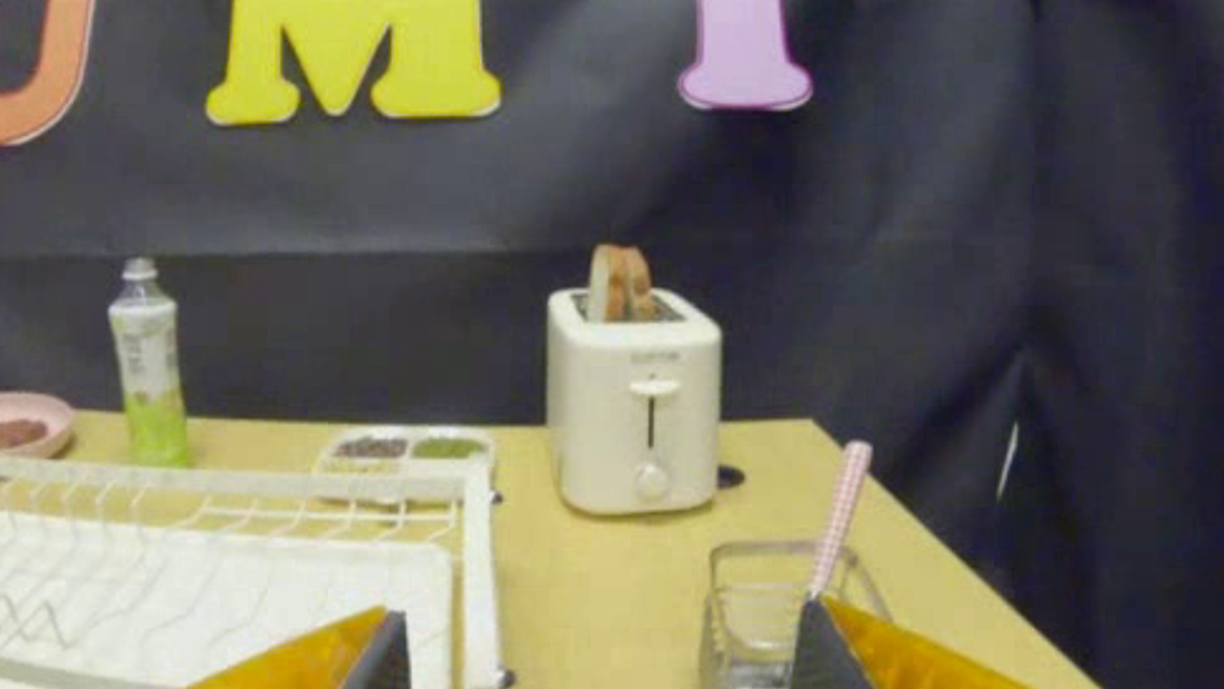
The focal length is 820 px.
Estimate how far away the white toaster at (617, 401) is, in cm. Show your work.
True size ≈ 12.7 cm
Edge pixels: (548, 401), (717, 401)
Apparent size = 717 - 548 = 169 px
Distance = focal length * true size / apparent size = 820 * 12.7 / 169 = 61.6 cm
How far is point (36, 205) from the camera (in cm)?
79.9
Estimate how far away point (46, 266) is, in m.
0.813
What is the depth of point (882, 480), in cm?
103.8
